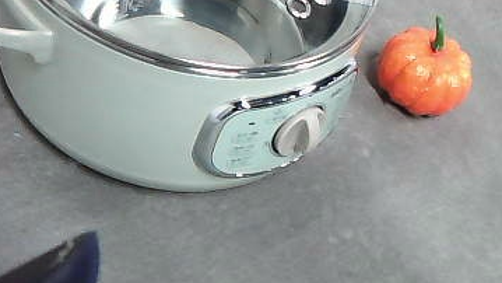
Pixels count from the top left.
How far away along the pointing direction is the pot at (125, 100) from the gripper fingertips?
The pot at (125, 100) is 8.8 in ahead.

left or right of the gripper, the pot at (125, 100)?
I'm going with left.

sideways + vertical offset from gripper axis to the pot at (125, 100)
It's 4.2 in left and 1.7 in down.

